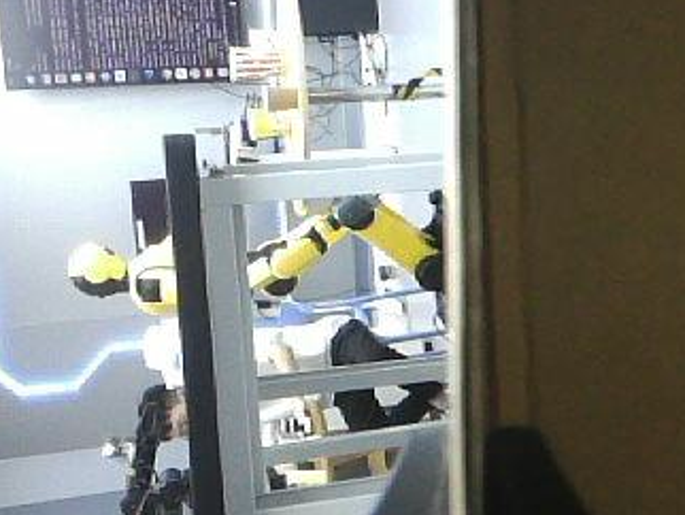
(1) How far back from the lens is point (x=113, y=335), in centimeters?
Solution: I'd say 575.9 cm.
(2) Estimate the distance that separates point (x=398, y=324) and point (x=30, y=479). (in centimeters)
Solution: Looks like 241.1 cm.
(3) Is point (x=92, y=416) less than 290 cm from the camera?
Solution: no
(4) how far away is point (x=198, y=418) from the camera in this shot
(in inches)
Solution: 73.9 in or so.
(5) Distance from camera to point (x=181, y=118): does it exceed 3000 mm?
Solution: yes
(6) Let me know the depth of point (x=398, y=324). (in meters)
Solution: Roughly 4.483 m from the viewpoint.
